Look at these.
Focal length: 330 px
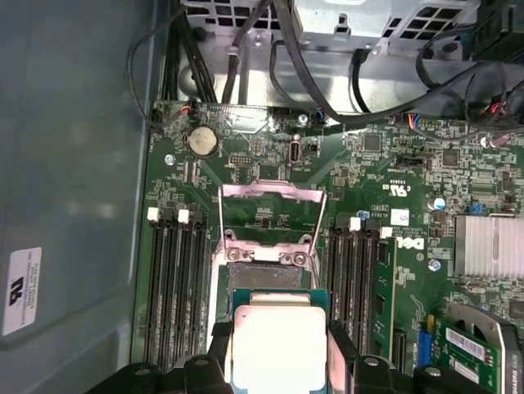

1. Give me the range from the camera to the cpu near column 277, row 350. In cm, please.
approximately 14.8 cm
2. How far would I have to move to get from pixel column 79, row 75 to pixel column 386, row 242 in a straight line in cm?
approximately 19.5 cm
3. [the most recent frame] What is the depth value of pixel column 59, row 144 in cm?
approximately 13.5 cm
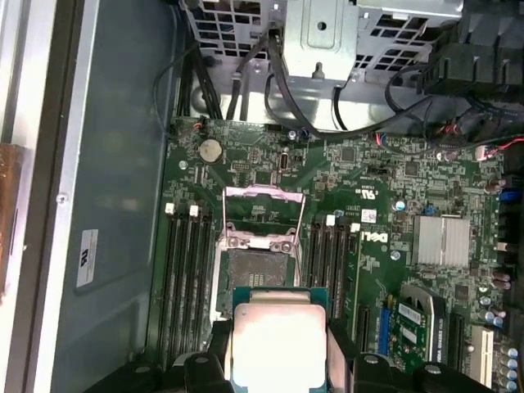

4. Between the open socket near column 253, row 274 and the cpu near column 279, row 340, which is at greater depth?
the open socket
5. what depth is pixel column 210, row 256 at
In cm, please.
approximately 28.4 cm
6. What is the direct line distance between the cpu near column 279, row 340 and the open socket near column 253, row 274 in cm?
approximately 13.5 cm
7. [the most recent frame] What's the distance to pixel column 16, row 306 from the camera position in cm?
approximately 13.5 cm
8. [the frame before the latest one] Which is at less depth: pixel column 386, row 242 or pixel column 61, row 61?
pixel column 61, row 61
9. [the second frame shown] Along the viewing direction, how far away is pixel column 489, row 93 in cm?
approximately 23.2 cm
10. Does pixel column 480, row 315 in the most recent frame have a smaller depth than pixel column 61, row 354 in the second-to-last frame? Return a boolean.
false
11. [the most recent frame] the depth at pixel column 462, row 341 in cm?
approximately 27.4 cm
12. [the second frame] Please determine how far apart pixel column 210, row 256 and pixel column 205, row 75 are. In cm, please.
approximately 16.7 cm
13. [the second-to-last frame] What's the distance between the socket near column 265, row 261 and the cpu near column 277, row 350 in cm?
approximately 8.3 cm
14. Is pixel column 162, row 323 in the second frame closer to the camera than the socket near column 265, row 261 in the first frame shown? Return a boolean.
false
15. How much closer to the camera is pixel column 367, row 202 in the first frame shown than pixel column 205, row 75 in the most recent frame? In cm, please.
7.0 cm
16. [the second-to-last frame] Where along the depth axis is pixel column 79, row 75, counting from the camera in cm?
approximately 14.6 cm
